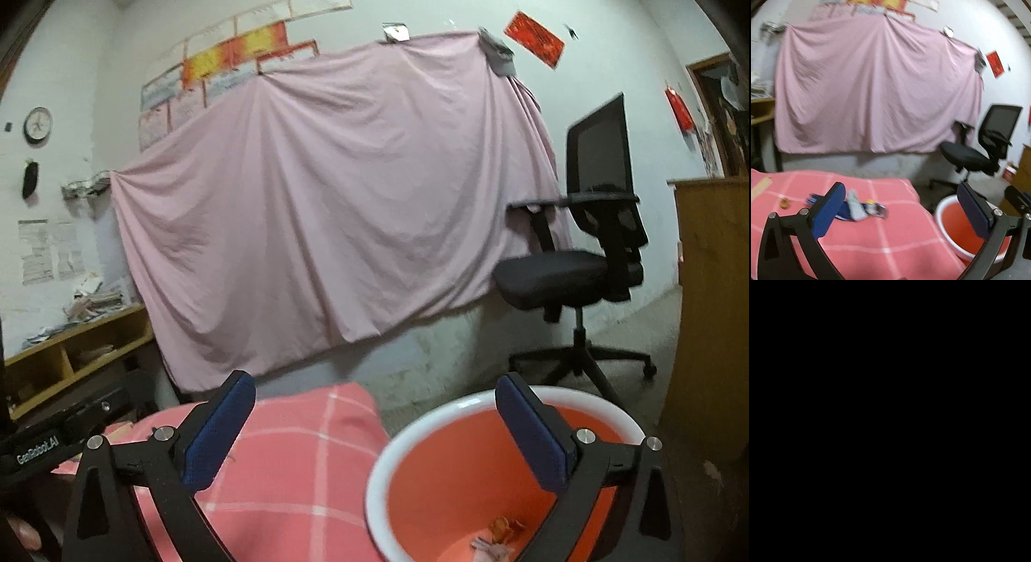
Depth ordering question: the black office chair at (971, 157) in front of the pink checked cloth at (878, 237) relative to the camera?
No.
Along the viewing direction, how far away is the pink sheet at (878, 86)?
Approx. 892 mm.
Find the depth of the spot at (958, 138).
Approx. 1181 mm.
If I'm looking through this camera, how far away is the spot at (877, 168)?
Approx. 1108 mm.
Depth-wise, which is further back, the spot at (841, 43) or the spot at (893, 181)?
The spot at (841, 43).
